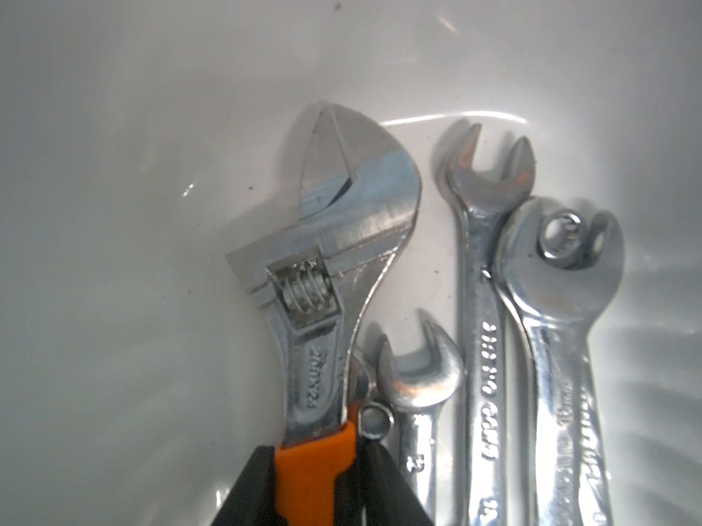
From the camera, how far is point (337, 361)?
7.9 centimetres

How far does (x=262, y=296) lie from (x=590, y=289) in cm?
10.0

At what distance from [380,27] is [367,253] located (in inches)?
2.58

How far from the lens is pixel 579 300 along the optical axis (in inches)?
3.86

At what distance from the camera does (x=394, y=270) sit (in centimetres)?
9.8

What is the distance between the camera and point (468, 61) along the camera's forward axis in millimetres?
96

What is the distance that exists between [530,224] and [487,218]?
0.01 m

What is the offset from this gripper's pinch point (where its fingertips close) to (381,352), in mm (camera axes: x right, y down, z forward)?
(20, -28, 4)

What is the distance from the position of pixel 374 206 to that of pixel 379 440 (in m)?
0.07

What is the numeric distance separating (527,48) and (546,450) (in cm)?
11.6

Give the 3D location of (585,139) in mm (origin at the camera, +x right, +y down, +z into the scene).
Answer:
(70, -35, 99)

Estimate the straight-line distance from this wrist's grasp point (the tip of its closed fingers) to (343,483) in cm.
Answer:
2.1

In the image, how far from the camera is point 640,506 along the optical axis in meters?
0.10

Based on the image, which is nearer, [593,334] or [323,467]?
[323,467]

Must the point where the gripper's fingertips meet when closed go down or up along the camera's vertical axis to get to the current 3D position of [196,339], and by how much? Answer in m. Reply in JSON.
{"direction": "up", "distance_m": 0.031}

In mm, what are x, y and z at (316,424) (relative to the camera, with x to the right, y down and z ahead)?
(-10, 40, 76)

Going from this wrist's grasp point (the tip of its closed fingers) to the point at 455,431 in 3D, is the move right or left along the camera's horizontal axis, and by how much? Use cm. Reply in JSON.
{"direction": "right", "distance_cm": 4.4}

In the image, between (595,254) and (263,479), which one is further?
(595,254)

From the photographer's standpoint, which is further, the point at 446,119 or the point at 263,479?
the point at 446,119

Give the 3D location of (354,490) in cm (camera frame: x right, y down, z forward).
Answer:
(0.1, 5.5, 7.4)

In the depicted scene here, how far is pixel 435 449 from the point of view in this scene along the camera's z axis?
0.10m

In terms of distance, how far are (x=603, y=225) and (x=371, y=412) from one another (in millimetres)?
90

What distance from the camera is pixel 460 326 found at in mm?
100

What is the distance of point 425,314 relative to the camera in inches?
3.88

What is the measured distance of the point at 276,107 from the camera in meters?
0.09
